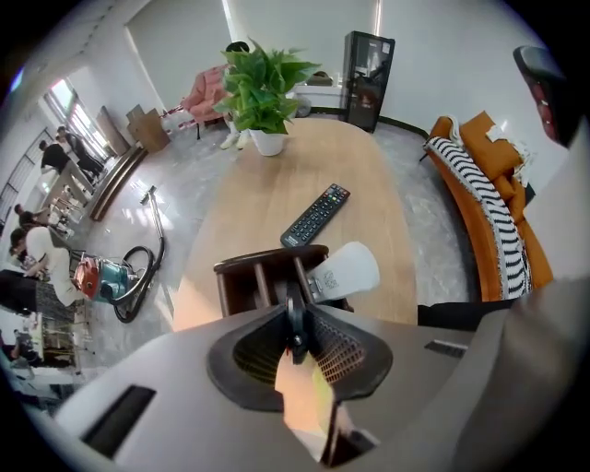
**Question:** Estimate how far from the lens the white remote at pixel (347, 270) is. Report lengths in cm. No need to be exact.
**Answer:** 14 centimeters

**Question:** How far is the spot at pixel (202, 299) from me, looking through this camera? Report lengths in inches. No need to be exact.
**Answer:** 9 inches

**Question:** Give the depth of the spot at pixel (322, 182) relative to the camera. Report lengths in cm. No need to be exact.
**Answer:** 35 centimeters

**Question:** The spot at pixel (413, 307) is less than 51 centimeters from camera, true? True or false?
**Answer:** True

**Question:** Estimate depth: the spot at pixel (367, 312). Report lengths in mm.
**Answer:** 216 millimeters

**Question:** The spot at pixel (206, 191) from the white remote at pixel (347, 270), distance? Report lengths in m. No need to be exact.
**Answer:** 1.26 meters

